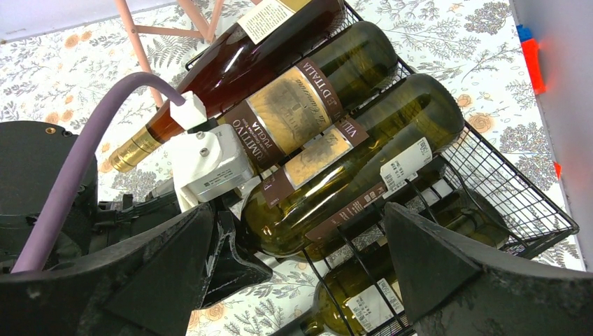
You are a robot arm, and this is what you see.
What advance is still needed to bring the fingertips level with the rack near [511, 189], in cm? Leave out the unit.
13.9

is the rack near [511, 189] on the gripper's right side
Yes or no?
Yes.

